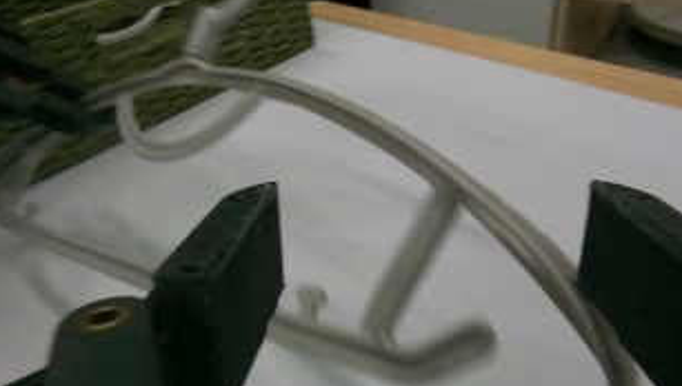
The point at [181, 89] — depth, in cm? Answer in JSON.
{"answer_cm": 49.0}
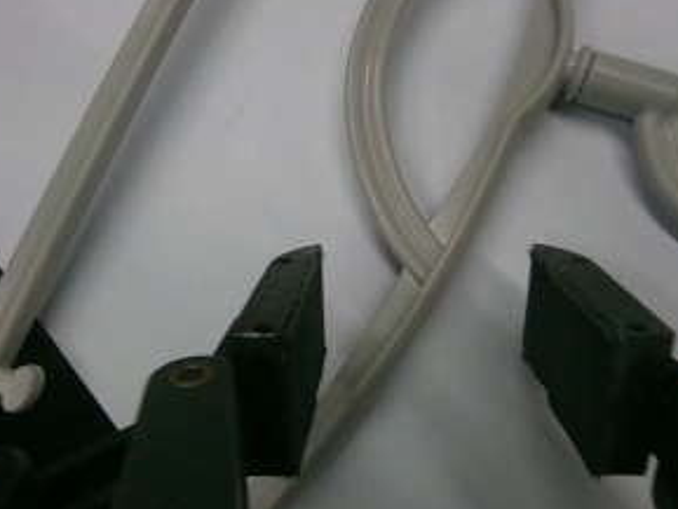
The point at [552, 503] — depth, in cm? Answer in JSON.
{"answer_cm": 10.0}
